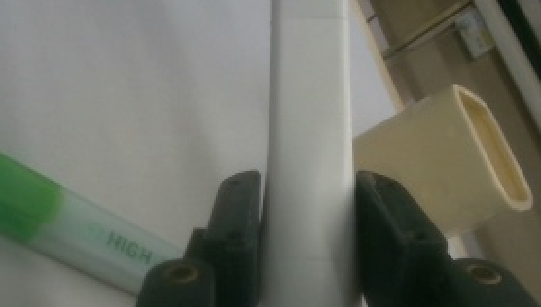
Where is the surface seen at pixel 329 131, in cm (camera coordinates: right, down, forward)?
(1.2, -0.4, 8.4)

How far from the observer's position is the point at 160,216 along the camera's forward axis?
0.198m

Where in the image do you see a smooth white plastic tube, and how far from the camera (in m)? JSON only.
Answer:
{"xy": [306, 138], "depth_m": 0.084}

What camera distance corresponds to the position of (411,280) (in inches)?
2.42

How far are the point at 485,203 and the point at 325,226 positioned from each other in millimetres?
194

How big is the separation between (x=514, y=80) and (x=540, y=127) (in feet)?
0.559

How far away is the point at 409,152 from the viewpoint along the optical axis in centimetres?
26.1

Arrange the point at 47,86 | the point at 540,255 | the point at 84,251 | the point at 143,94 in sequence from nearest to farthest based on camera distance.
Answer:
the point at 84,251
the point at 47,86
the point at 143,94
the point at 540,255

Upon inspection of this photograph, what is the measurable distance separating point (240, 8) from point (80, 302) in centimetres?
25.6

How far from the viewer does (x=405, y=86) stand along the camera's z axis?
1.756 m

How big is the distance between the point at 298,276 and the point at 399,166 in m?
0.205

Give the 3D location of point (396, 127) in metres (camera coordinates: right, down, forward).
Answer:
(0.080, -0.016, 0.269)

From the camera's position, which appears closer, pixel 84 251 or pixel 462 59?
pixel 84 251

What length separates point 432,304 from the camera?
0.204 feet

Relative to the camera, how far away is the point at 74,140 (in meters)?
0.184

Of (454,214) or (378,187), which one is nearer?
(378,187)

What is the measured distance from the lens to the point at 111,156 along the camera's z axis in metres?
0.194

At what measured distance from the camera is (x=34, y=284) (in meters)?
0.146
